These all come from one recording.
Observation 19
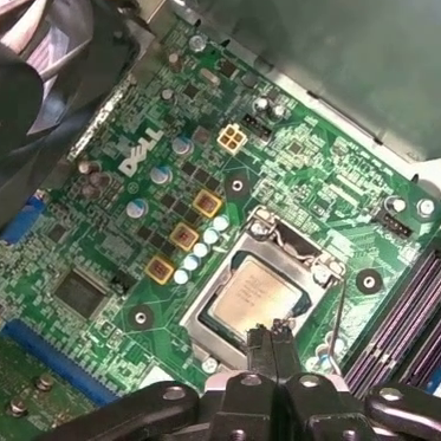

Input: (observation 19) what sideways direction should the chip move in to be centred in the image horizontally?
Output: right
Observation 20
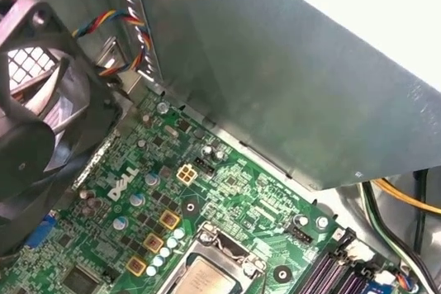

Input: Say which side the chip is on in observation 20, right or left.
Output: left
